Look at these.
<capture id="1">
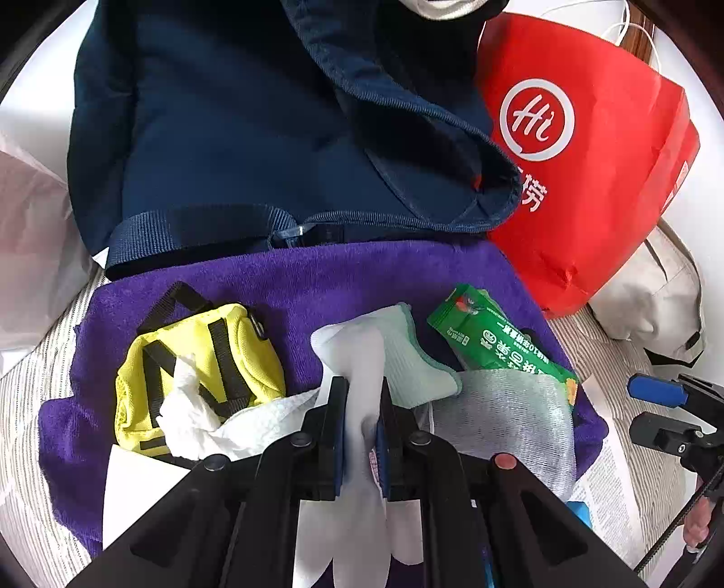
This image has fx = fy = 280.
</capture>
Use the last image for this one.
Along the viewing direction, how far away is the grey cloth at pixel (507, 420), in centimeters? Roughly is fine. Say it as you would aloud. Fourteen centimetres
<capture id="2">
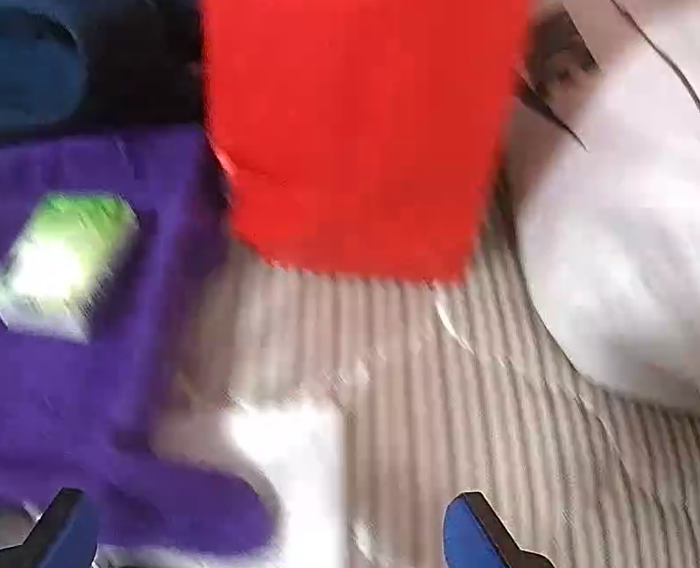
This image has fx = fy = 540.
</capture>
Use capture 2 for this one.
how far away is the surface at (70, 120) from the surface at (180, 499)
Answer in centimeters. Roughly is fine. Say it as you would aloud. Twenty-one centimetres
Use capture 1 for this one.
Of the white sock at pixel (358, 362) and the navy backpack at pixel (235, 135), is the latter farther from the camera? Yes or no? Yes
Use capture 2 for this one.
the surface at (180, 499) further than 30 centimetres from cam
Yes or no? No
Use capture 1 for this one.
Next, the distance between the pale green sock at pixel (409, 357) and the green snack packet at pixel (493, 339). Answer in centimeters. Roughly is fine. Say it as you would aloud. Seven centimetres
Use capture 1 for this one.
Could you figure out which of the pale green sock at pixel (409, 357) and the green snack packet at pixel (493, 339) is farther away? The green snack packet
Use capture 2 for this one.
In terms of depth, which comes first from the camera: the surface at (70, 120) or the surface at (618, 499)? The surface at (618, 499)
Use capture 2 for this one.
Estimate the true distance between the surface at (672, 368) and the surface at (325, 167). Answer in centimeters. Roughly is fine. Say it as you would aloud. Sixteen centimetres
